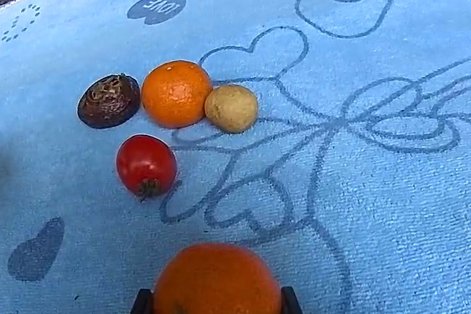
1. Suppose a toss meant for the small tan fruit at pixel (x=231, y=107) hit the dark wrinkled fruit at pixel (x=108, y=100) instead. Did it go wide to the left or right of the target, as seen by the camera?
left
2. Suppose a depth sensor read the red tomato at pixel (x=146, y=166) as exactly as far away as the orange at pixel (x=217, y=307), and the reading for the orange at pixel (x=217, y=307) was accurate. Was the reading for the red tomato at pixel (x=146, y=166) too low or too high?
too low
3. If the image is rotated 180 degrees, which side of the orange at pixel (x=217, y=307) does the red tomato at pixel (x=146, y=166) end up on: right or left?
right
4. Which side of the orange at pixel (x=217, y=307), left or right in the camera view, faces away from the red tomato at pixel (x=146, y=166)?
right
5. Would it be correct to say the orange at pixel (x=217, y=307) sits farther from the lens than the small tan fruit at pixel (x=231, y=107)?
no
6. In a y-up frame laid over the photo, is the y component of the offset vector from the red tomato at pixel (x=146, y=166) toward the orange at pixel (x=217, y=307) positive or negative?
negative
